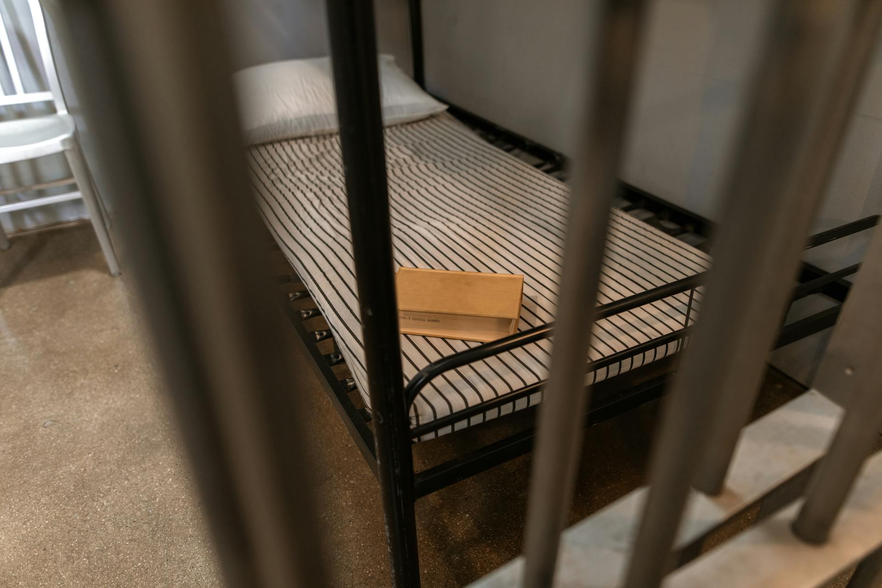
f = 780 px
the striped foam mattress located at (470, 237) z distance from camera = 1.95 m
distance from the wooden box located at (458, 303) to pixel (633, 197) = 0.88 m
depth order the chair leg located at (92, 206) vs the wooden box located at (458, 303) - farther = the chair leg
